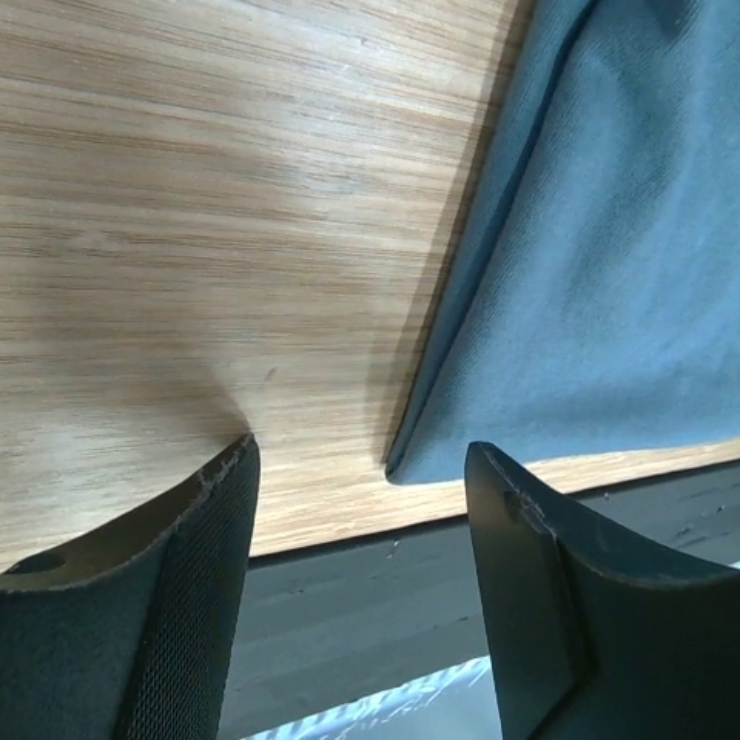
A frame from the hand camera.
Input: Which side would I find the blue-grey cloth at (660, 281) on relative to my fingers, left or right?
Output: Easy: right.
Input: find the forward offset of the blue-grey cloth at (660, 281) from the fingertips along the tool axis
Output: 0.047 meters.
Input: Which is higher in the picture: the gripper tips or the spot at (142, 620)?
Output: In the picture, the gripper tips appear higher than the spot at (142, 620).
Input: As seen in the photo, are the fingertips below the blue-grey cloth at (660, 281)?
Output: Yes.
